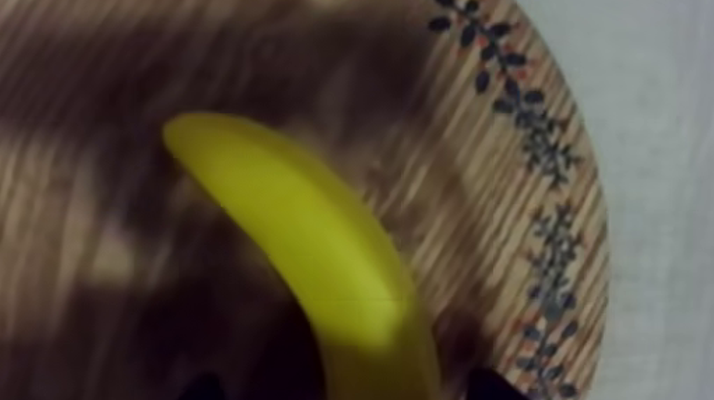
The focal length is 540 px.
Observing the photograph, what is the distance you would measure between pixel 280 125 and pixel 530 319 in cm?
10.9

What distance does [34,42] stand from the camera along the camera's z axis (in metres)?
0.159

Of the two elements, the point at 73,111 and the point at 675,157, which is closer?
the point at 73,111

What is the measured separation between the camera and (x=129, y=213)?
0.168 metres

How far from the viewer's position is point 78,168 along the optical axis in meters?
0.164

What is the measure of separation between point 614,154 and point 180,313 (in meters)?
0.174

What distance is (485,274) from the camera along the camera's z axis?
0.181 m

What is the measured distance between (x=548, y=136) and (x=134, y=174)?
0.464ft

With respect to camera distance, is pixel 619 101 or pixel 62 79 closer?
pixel 62 79

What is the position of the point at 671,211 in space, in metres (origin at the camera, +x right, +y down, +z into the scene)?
(0.136, 0.005, 0.205)

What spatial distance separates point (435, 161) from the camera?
17.9cm

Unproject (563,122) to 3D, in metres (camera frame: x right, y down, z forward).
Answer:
(0.074, -0.028, 0.182)

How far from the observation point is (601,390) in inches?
7.86

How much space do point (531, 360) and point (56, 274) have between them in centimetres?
17.0

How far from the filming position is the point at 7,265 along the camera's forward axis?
6.35 inches

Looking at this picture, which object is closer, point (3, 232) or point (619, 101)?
point (3, 232)

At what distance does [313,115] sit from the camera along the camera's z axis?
0.175m

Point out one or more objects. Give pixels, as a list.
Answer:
- banana (313, 265)
